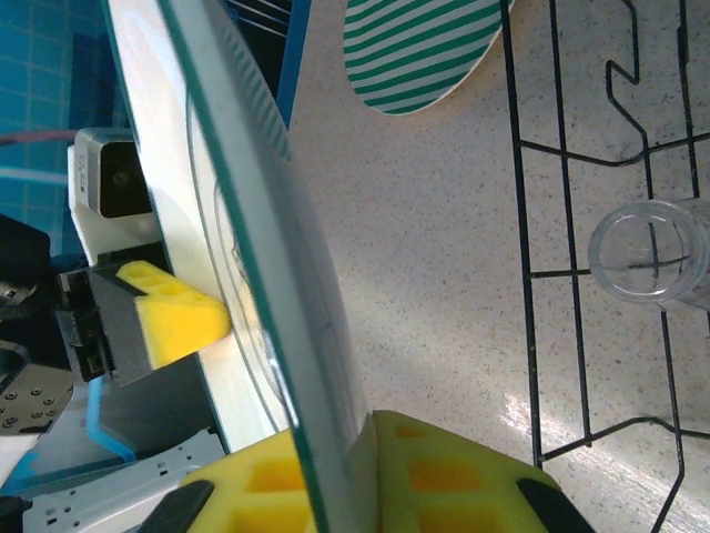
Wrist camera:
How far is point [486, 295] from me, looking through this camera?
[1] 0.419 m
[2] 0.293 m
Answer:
1
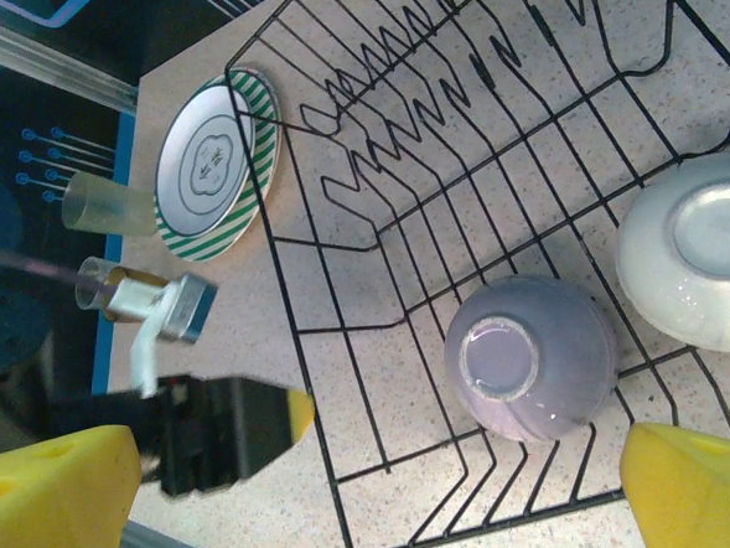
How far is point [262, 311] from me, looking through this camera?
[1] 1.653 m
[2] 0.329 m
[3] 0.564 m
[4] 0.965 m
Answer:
3
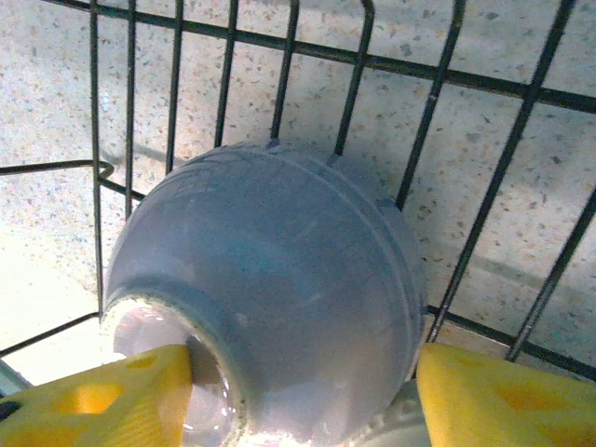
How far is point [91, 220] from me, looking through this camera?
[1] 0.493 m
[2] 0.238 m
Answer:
2
